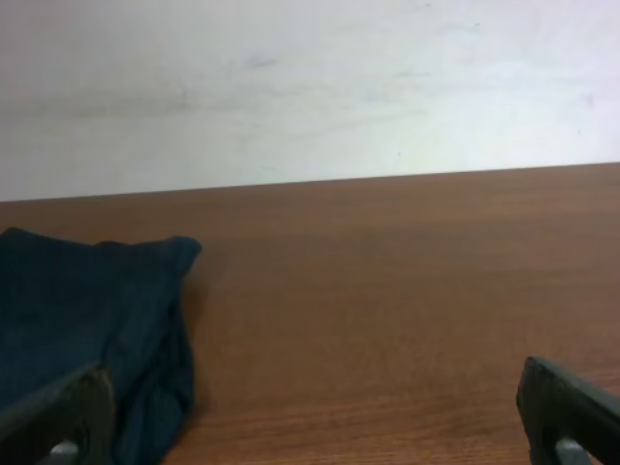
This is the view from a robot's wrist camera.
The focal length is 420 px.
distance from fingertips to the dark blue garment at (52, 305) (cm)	33.9
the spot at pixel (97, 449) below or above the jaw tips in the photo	below
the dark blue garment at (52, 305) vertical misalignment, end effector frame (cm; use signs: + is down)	13.6
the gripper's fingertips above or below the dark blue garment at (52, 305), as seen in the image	below
